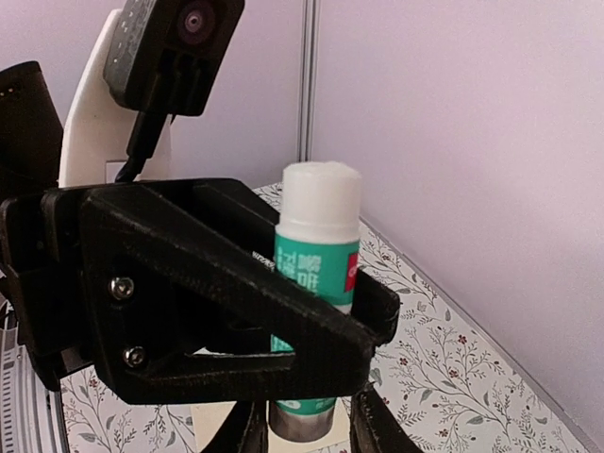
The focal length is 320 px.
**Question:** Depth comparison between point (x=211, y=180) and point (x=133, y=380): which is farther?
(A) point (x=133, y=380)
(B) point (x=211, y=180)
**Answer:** B

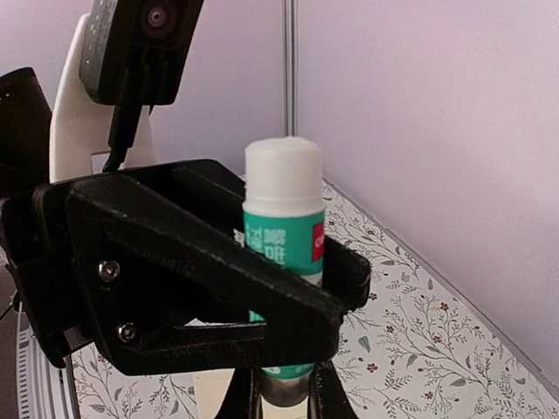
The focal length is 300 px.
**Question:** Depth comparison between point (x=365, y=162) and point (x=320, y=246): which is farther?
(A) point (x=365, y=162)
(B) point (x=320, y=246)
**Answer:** A

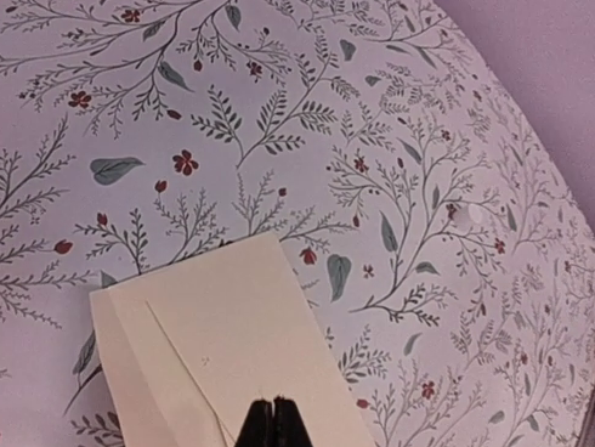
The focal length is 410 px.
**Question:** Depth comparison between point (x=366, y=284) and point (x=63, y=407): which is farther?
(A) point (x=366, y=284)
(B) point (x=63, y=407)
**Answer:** A

